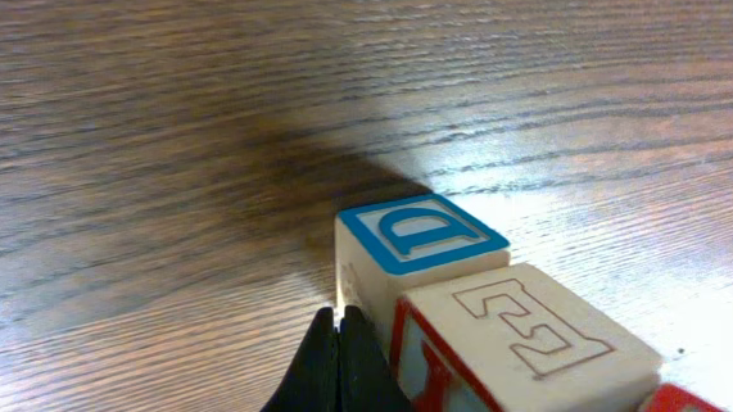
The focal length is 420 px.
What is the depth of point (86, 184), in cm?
8.0
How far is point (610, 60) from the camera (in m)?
0.119
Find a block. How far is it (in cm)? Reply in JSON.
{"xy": [505, 345], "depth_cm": 6.6}
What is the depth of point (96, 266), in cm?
8.7
